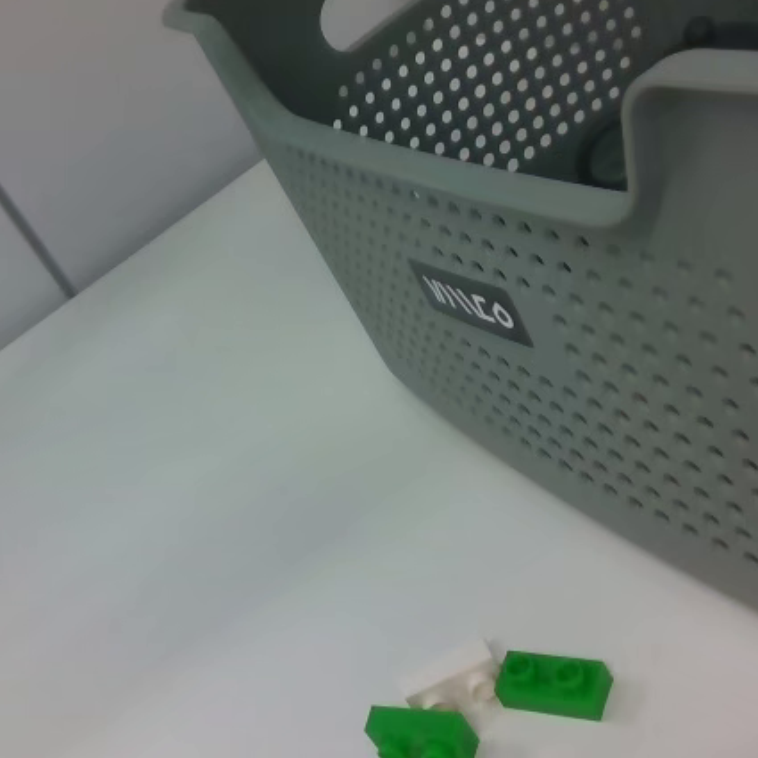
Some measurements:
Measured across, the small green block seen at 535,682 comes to 17 mm.
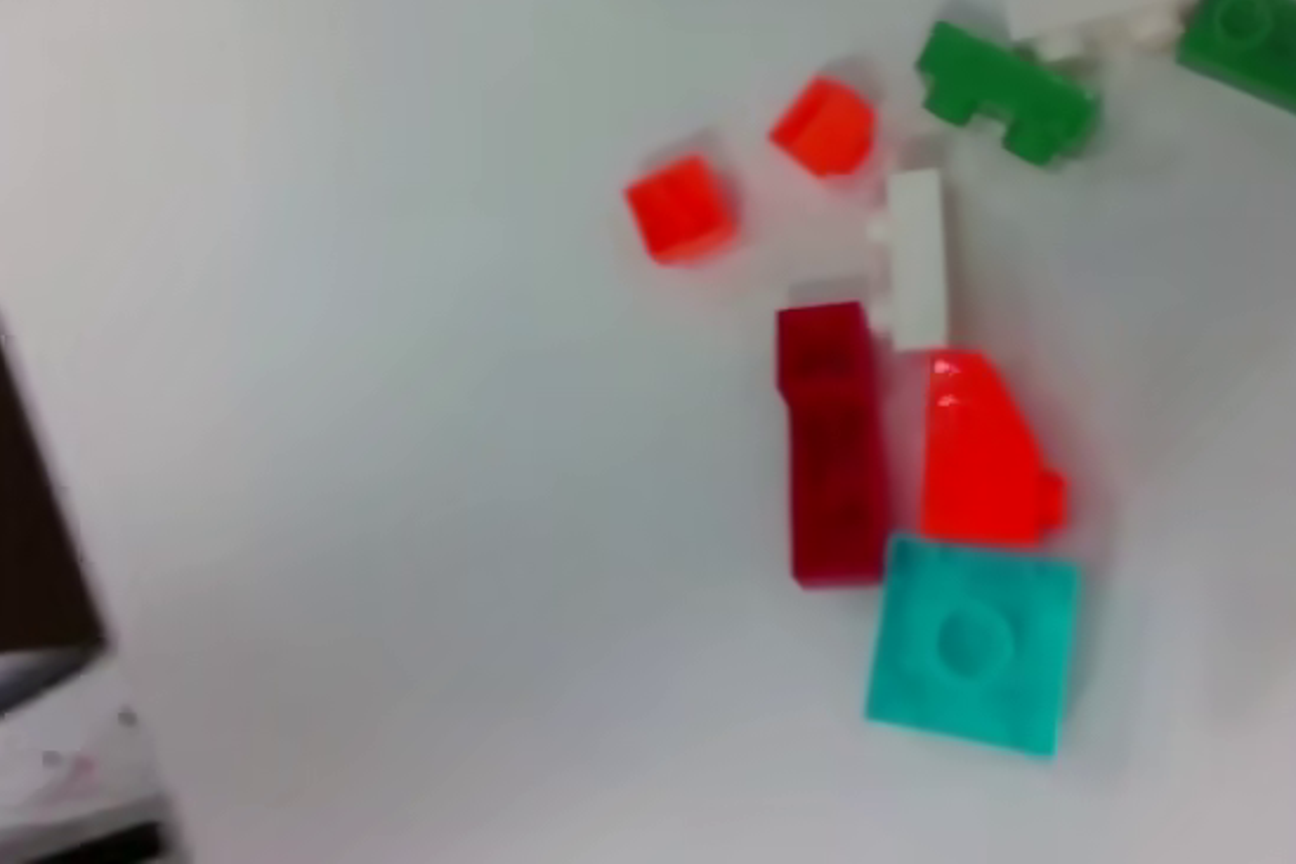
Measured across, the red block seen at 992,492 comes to 18 mm.
